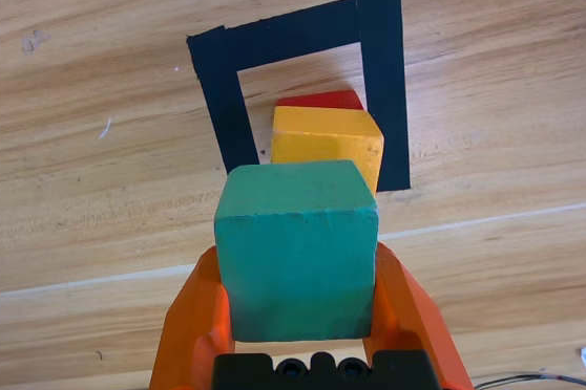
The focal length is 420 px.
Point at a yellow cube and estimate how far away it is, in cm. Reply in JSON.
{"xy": [308, 134], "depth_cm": 14.3}
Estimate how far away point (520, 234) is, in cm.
24.6
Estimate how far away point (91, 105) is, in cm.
22.2
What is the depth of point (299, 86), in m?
0.211
